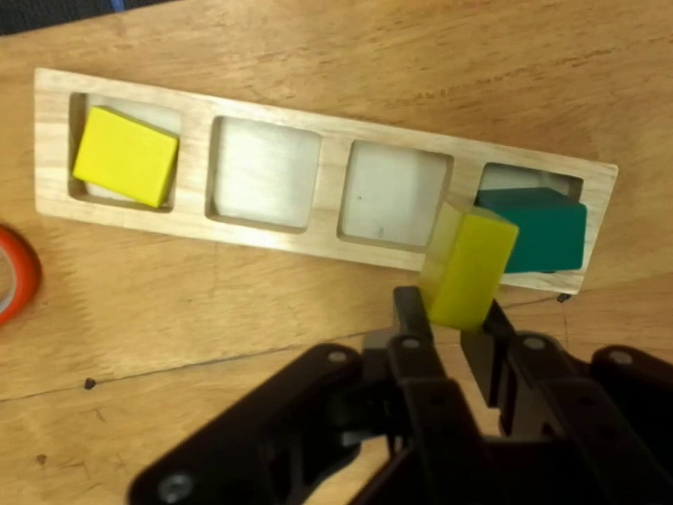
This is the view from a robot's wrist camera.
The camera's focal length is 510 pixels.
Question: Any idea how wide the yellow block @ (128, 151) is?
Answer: Approx. 0.034 m

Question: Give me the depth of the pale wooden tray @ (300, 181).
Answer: Approx. 0.201 m

